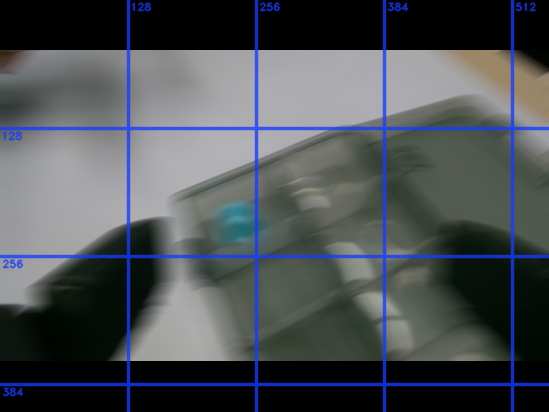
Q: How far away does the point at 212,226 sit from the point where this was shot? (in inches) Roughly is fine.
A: 8 inches
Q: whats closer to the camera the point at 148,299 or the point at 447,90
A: the point at 148,299
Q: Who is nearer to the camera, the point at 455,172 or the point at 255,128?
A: the point at 455,172
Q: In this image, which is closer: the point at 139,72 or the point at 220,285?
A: the point at 220,285
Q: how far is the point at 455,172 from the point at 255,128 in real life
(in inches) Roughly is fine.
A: 7 inches
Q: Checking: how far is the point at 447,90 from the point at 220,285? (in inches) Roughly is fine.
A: 11 inches
